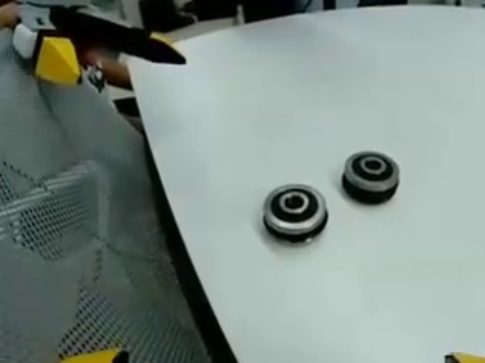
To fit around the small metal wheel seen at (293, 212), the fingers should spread 4 cm.
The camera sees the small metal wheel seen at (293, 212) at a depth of 21 cm.
